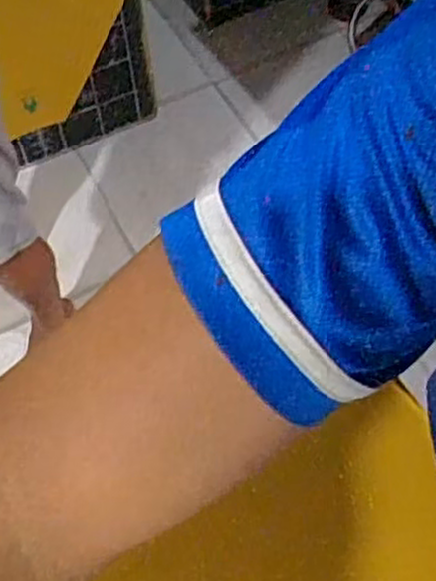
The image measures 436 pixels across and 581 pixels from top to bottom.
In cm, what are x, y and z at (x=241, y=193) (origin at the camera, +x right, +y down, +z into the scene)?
(0.8, -3.2, 24.6)

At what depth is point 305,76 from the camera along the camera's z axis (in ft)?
6.741

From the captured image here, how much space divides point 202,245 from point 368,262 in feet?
0.171

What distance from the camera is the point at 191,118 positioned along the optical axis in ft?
6.454

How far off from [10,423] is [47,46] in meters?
1.599

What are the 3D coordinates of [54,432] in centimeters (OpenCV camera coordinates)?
(-5.0, 4.3, 23.4)

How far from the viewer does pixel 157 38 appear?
6.396ft

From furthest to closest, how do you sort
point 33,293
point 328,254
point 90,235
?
point 90,235
point 33,293
point 328,254

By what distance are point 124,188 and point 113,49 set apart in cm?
34.2

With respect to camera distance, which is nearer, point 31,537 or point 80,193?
point 31,537

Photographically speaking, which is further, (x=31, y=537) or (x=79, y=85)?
(x=79, y=85)

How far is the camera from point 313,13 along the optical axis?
209.0 centimetres

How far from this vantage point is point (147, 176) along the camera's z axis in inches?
74.37

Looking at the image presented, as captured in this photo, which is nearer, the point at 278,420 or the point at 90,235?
the point at 278,420

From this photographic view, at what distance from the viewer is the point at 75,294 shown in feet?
5.547

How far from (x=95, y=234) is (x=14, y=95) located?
1.211ft

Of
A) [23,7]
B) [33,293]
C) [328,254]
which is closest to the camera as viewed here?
[328,254]

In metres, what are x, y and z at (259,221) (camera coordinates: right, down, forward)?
(0.013, -0.022, 0.237)

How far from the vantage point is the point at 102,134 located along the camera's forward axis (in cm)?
189.4

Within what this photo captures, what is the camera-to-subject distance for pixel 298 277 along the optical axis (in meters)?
0.232

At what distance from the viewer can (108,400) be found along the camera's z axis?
0.771ft

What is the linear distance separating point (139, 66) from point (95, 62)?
16.3cm
